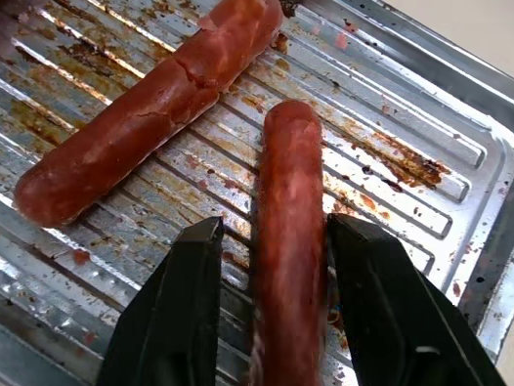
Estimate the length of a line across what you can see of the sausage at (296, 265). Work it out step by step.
Physical size ≈ 1.6 cm
Edges: (257, 265), (324, 265)
Size in pixels = 324 - 257 = 67 px
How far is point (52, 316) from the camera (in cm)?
10.1
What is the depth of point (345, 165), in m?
0.126
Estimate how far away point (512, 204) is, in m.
0.126
